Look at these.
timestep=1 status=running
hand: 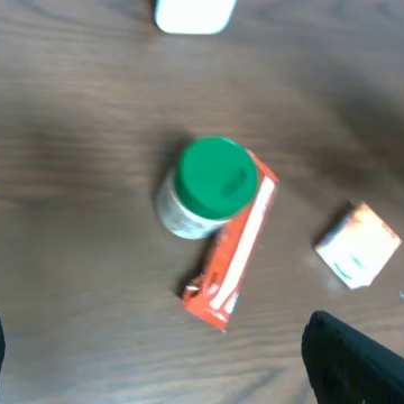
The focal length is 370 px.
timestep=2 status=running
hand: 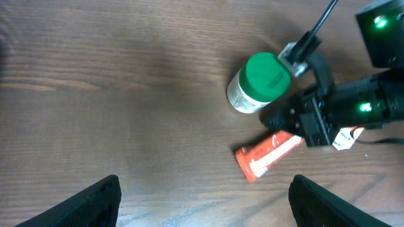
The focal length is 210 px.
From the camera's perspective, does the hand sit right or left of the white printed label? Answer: left
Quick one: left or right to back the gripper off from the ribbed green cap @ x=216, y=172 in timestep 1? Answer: left
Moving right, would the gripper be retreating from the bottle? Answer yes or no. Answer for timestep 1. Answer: no
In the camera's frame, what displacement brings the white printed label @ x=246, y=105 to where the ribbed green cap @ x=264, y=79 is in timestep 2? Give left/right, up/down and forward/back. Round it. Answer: right: 2 cm, up: 3 cm, back: 4 cm
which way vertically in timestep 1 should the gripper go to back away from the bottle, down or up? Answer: down
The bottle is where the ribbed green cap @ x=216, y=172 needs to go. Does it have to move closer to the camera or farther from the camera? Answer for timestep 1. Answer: farther
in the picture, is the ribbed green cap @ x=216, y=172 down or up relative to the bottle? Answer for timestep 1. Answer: down
